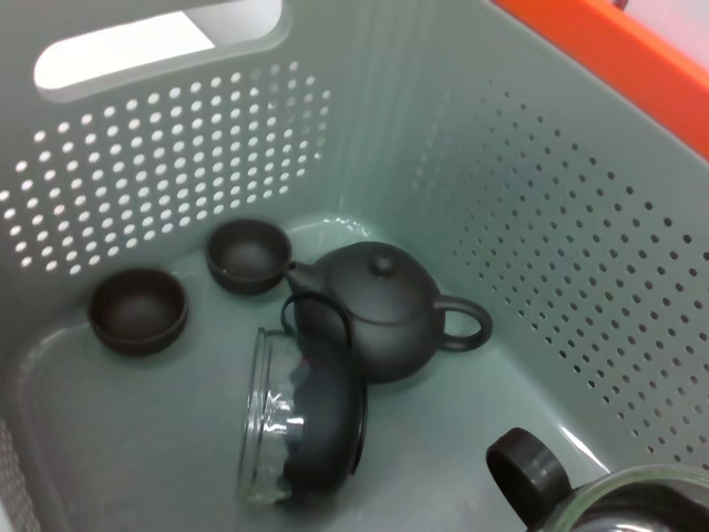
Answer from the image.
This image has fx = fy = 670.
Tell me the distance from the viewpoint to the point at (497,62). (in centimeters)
30.3

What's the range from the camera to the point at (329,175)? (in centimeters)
39.6

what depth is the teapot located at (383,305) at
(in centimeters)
33.2

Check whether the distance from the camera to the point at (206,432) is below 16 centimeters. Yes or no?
No.

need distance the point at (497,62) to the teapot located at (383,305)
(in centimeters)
12.5

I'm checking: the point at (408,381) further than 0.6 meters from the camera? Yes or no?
No.

